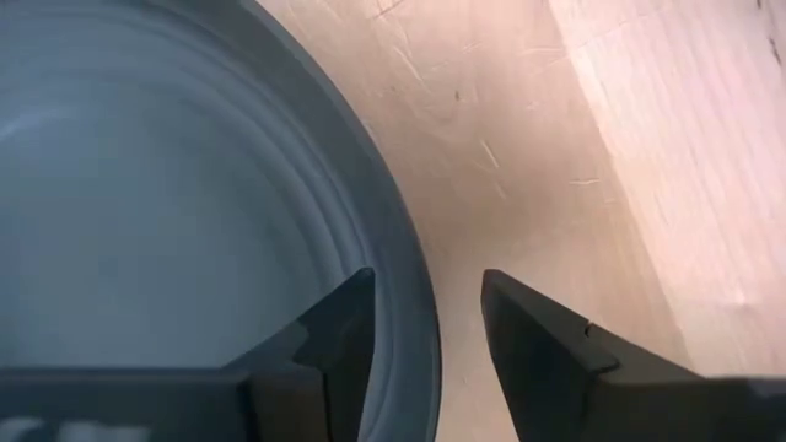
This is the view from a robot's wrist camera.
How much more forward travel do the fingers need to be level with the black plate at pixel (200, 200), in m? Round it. approximately 0.03 metres
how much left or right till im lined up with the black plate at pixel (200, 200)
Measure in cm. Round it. left by 7 centimetres
